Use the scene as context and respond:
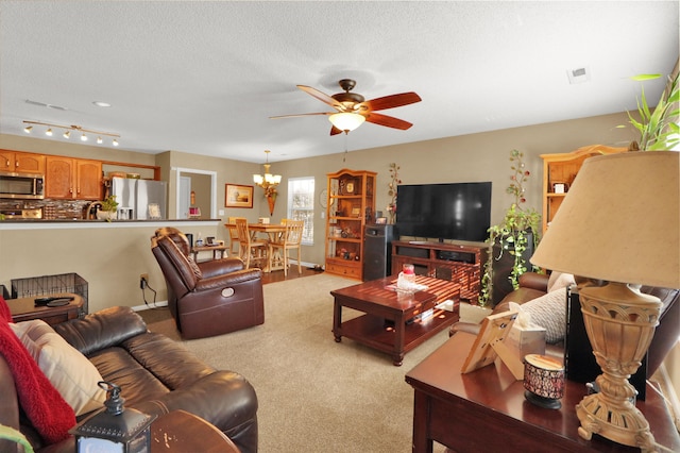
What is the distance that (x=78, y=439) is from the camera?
0.57 metres

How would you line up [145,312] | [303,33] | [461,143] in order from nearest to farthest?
[303,33] → [145,312] → [461,143]

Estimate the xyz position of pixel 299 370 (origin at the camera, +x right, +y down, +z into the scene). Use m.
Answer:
(-0.32, 1.13, 2.45)

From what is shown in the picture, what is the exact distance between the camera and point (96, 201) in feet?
20.6

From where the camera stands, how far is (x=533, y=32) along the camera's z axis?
6.91 ft

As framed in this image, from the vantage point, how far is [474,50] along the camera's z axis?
2346 mm

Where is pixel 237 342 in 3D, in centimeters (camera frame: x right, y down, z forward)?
(-96, 109, 295)

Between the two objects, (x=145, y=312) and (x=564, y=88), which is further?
(x=145, y=312)

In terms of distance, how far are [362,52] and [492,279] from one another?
3213 mm

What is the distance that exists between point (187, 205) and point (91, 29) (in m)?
6.41

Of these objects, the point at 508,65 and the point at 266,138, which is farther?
the point at 266,138

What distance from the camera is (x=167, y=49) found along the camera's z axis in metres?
2.42

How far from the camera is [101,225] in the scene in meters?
3.51

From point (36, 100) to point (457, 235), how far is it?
5.56 meters

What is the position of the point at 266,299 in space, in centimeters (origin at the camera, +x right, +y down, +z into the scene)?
(-102, 101, 434)

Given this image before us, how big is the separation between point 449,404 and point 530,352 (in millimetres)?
359

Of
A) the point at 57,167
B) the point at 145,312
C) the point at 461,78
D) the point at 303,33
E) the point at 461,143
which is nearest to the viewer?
the point at 303,33

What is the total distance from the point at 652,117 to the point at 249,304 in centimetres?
314

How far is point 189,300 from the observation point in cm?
289

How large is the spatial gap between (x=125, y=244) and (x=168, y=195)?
3.34 metres

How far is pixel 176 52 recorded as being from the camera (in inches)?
97.3

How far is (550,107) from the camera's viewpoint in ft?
11.5

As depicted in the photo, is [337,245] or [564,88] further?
[337,245]
